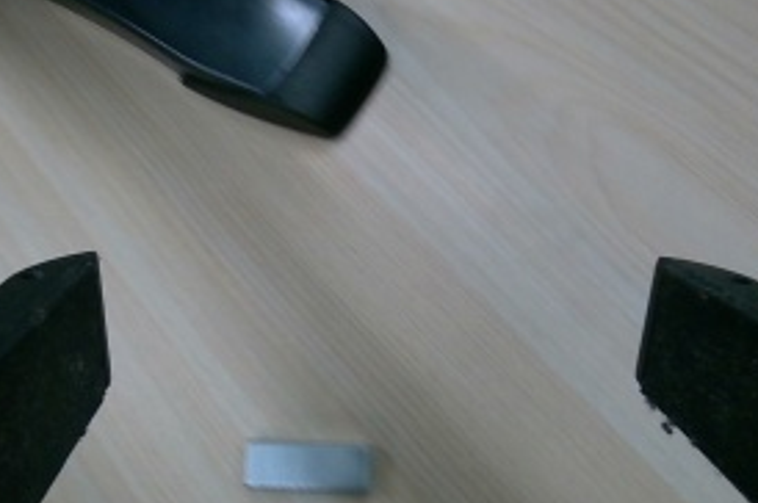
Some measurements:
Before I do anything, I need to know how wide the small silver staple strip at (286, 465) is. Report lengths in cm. Somewhere near 1.2 cm.
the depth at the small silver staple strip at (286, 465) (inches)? Somewhere near 6.4 in.
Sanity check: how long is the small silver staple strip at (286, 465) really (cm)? Around 3.4 cm, longest side.
